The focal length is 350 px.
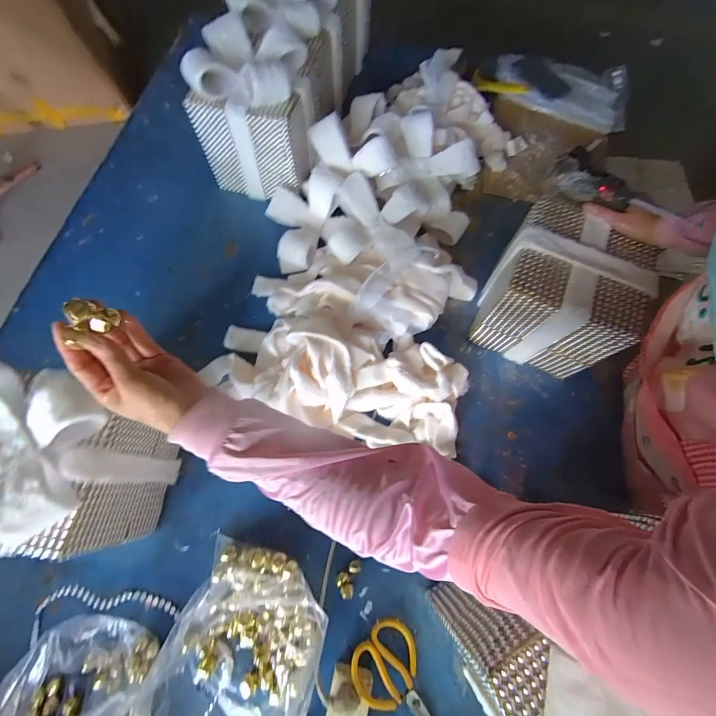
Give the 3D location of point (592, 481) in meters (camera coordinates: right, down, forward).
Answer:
(0.414, 0.218, 0.612)

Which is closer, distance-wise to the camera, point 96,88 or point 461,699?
point 461,699

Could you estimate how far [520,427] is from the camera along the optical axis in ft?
2.12

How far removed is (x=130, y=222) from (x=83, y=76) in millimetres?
1522

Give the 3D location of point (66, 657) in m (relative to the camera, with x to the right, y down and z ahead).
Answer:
(-0.408, 0.418, 0.483)

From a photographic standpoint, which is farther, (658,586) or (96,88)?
(96,88)

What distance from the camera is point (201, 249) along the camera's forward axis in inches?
30.56

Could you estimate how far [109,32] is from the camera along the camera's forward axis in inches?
63.73

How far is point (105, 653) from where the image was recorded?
48.8 centimetres

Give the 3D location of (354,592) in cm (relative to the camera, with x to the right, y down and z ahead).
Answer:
(-0.6, 36.8, 54.2)

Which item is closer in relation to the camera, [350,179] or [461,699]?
[461,699]

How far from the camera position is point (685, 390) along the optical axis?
266 millimetres

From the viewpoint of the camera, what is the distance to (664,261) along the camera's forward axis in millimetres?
528

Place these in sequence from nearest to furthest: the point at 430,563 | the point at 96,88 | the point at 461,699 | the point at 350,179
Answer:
the point at 430,563 → the point at 461,699 → the point at 350,179 → the point at 96,88

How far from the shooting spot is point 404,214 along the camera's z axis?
708 millimetres

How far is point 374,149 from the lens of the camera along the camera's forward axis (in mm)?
671

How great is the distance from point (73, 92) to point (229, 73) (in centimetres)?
169.5

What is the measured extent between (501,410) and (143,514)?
624 millimetres

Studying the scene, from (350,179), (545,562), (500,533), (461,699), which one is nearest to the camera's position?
(545,562)

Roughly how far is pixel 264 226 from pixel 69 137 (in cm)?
178.9

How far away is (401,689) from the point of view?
0.50m

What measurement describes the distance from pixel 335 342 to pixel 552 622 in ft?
1.44

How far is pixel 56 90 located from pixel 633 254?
2366 millimetres
